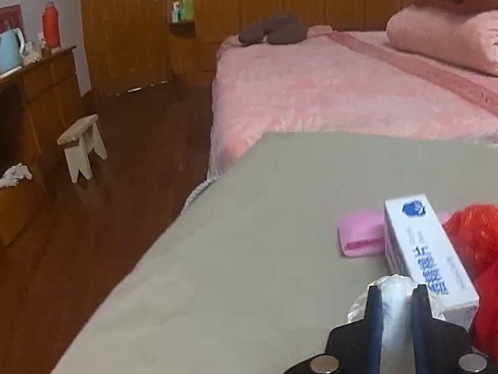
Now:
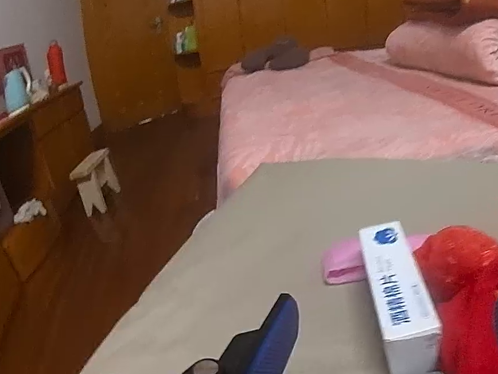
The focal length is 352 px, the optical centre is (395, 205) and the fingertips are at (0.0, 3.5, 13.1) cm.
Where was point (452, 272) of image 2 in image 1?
[482, 248]
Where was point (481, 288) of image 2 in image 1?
out of view
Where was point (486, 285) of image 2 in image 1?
out of view
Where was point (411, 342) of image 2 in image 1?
[451, 314]
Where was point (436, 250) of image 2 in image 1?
[467, 225]
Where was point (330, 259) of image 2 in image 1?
[346, 231]
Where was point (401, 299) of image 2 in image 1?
[437, 271]
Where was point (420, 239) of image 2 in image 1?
[445, 214]
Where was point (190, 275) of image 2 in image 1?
[193, 243]
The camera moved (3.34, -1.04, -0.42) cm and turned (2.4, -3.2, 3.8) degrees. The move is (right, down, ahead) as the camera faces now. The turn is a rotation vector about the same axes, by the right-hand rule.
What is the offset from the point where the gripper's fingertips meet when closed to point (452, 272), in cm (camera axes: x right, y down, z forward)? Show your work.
In image 1: (482, 248)
Lens distortion: small
Corrected for the turn = (482, 248) rotated by (-2.4, 3.2, -3.8) degrees = (507, 257)
Parallax in x = 507 − 452 = 55 px
Pixels from centre = 507 − 395 = 112 px
Depth = (focal length × move right − pixels from centre × move ahead) ÷ parallax = (352 × 3.34 − 112 × (-0.42)) ÷ 55 = (1175.68 − (-47.04)) ÷ 55 = 1222.72 ÷ 55 = 22.2 cm
Right of the camera = (x − centre x) × depth ÷ focal length = (452 − 395) × 22.2 ÷ 352 = 3.6 cm
Down from the camera = (y − centre y) × depth ÷ focal length = (272 − 205) × 22.2 ÷ 352 = 4.2 cm
From the fingertips = (right, down, depth) − fingertips = (3.6, 4.2, 22.2) − (0.0, 3.5, 13.1) = (3.6, 0.7, 9.1) cm
Would the fingertips close on that exact spot? no
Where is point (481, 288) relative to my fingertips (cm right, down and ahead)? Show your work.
In image 1: out of view, so can't triangulate
Depth by eye ≈ 19.1 cm
Right of the camera ≈ 4.8 cm
Down from the camera ≈ 4.7 cm
From the fingertips = (right, down, depth) − fingertips = (4.8, 4.7, 19.1) − (0.0, 3.5, 13.1) = (4.8, 1.2, 6.0) cm
Would the fingertips close on that exact spot? no
